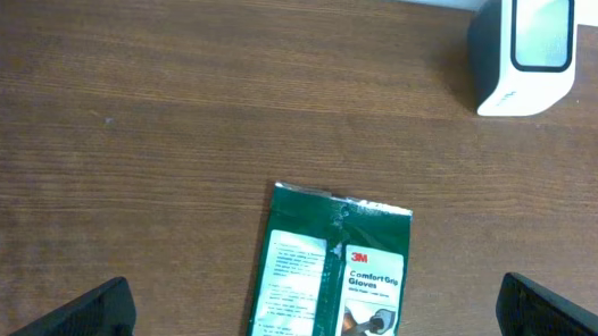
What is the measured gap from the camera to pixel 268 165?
36.0 centimetres

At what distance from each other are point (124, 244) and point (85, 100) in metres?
0.14

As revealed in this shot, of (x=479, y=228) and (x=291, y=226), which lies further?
(x=479, y=228)

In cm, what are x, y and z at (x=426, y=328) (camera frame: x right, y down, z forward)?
(12.1, 15.2, 34.1)

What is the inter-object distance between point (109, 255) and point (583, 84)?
56.6 cm

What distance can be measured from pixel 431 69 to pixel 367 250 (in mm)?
221

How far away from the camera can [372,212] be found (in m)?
0.36

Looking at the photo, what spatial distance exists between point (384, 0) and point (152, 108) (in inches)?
11.35

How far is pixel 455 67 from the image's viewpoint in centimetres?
42.1

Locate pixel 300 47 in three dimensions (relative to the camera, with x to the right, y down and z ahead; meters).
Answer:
(0.002, -0.131, 0.398)

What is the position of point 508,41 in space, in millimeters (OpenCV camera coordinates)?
(207, -125, 350)

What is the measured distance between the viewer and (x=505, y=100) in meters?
0.38

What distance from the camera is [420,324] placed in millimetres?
341

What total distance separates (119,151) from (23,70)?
117mm

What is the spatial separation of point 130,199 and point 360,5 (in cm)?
32.3

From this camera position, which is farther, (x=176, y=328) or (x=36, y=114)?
(x=36, y=114)

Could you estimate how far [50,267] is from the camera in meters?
0.31

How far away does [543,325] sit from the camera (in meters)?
0.07

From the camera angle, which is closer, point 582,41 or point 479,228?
point 479,228

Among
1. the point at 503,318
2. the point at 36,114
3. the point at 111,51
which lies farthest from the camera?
the point at 111,51

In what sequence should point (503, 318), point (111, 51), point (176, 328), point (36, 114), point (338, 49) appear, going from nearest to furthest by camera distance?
point (503, 318), point (176, 328), point (36, 114), point (111, 51), point (338, 49)

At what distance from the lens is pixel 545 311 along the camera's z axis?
7.5cm

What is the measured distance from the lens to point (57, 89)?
350mm
